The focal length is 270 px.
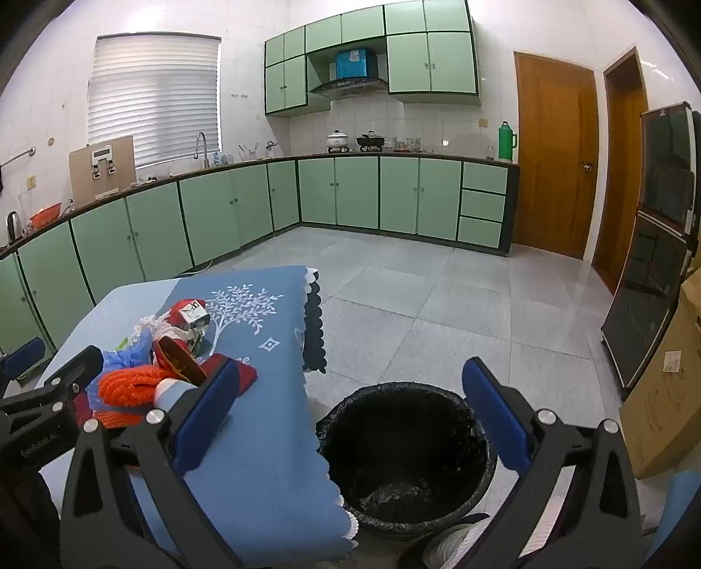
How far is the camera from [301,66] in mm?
2072

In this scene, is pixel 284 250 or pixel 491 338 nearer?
pixel 491 338

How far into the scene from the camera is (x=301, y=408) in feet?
0.938

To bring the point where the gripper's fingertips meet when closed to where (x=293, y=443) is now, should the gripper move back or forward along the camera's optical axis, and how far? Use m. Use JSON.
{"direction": "forward", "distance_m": 0.107}

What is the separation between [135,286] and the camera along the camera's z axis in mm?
552

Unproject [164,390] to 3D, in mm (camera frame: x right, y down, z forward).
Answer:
(-204, 114, 223)

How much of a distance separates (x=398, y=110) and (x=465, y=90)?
0.857 meters

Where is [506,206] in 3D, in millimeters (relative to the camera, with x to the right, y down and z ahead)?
(1202, -626, 1781)

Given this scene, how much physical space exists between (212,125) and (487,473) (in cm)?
302.5

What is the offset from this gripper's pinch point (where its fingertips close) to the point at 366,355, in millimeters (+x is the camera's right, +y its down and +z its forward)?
(55, 244, 939)

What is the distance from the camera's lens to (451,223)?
207.4cm

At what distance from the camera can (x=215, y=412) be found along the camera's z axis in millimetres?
82

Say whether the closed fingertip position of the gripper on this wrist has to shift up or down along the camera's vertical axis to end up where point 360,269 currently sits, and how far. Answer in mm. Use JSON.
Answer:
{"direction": "up", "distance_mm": 148}

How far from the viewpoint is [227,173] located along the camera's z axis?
185.2 centimetres

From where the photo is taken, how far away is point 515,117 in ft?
5.843

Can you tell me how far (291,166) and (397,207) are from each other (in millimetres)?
1173

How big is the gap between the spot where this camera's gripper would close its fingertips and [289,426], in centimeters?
18.0

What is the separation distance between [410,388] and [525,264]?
73.37 inches

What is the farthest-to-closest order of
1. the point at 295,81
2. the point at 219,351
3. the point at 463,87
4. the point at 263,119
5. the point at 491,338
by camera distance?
the point at 263,119
the point at 295,81
the point at 463,87
the point at 491,338
the point at 219,351

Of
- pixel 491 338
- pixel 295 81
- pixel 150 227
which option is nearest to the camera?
pixel 491 338

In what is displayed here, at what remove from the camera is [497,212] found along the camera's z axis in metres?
1.838

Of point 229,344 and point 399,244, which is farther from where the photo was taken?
point 399,244

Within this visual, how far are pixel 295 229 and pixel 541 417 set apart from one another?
2.826m

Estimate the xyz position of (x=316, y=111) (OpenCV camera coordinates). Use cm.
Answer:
(-41.2, -204.3, 263.1)

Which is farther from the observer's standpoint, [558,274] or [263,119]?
[263,119]

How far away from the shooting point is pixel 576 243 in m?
1.948

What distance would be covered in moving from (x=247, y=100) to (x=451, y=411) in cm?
321.8
